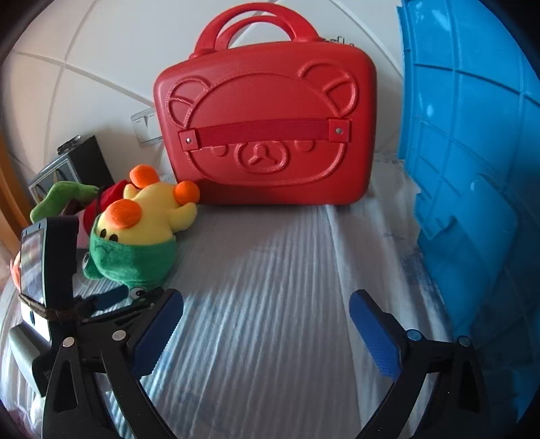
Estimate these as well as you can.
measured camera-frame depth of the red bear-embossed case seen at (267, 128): 217 mm
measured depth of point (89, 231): 252 mm
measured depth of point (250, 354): 165 mm
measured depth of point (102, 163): 401 mm
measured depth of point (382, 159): 404 mm
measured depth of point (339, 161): 229 mm
